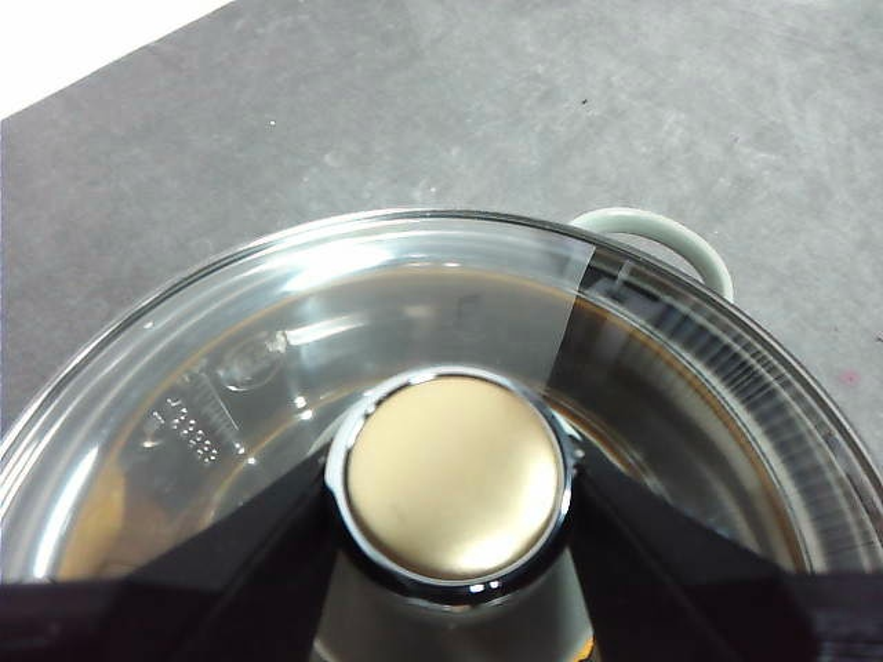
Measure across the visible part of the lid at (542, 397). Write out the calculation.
Real span ≈ 22.6 cm
Edges: (39, 397), (825, 397)
Apparent span = 825 - 39 = 786 px
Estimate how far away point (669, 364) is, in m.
0.20
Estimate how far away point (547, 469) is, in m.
0.10
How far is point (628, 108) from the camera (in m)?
0.47
